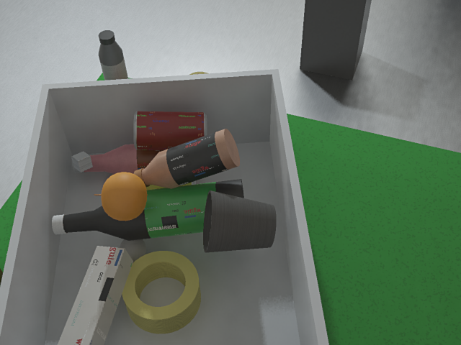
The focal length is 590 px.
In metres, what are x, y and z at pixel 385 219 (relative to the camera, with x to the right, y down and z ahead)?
(0.264, 0.080, 1.000)

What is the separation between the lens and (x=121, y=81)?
3.248ft

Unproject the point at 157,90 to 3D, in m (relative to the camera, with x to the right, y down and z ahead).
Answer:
(-0.125, -0.141, 1.002)

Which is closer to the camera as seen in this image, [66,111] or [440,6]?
[66,111]

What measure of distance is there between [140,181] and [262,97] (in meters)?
0.300

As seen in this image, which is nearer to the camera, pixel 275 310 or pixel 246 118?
pixel 275 310

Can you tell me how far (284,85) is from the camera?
223.7 cm

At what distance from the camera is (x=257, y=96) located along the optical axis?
1.029 meters

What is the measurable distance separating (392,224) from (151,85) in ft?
1.546

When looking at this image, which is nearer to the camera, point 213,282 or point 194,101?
point 213,282

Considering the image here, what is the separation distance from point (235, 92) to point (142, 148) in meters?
0.188

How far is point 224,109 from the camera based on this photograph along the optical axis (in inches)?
41.23

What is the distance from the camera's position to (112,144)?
1096 mm

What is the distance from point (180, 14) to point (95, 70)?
478mm

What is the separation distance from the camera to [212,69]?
2.308 m

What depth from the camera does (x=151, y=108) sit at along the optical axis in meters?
1.033

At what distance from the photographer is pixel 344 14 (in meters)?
2.037
